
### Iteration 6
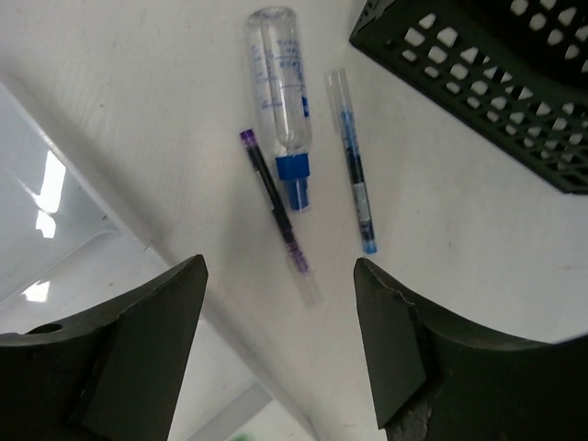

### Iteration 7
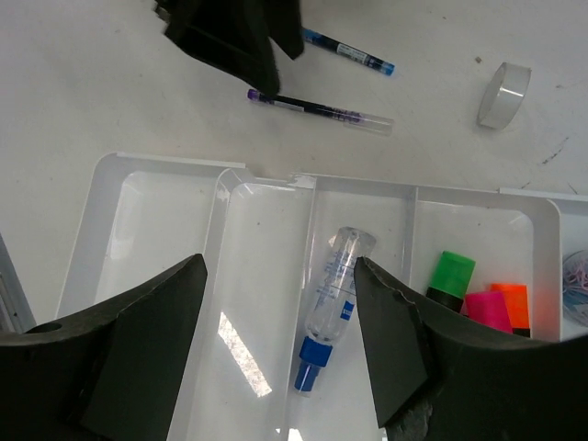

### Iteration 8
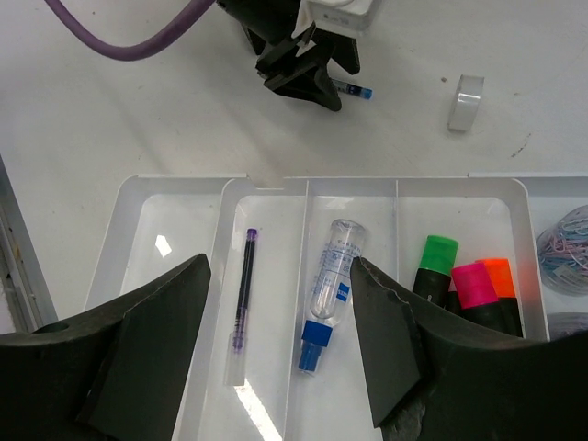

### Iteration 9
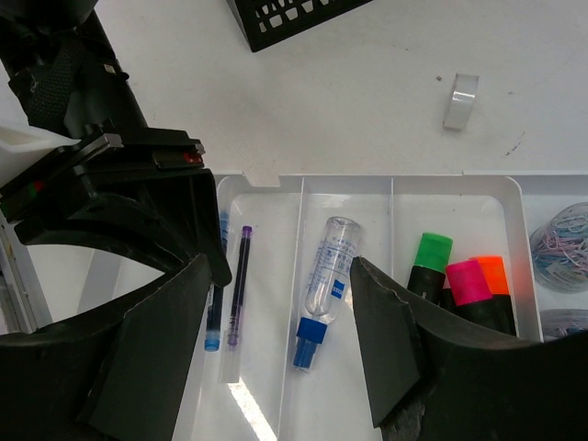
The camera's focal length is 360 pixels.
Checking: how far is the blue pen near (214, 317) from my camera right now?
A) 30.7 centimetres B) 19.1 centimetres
A)
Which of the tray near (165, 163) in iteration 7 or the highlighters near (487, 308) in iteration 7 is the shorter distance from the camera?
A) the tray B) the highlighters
B)
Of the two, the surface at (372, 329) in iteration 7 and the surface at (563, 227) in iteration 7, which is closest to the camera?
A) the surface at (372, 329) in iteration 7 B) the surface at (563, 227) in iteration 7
A)
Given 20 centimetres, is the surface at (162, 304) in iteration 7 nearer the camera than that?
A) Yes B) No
A)
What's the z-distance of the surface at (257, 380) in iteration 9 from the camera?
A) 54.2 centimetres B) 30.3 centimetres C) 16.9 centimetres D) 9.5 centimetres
B)
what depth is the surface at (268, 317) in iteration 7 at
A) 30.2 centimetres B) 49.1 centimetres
A)
